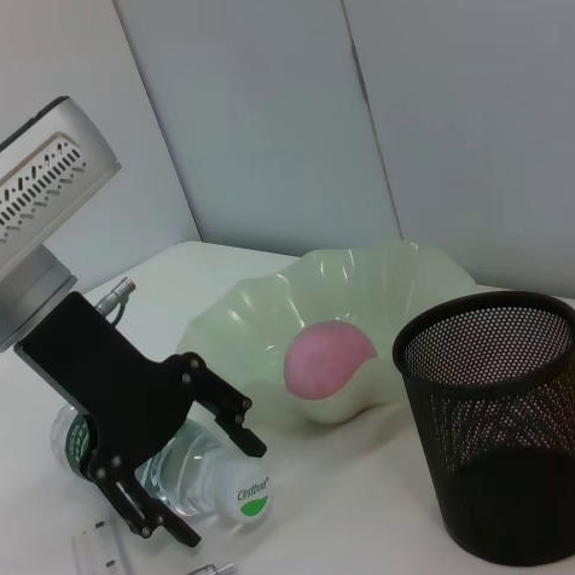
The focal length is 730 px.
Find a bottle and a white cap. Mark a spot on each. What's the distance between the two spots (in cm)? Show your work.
Bottle: pixel (203, 478), depth ≈ 42.1 cm
White cap: pixel (243, 483), depth ≈ 40.2 cm
Offset in the image plane ≈ 2.3 cm
Depth offset = 42.1 − 40.2 = 1.9 cm
Distance = √(offset in the image plane² + depth offset²) = √(2.3² + 1.9²) = 3.0 cm
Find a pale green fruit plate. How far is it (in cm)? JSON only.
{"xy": [375, 288], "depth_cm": 60.2}
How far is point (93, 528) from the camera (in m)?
0.48
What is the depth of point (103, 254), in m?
0.94
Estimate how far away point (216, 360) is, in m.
0.55
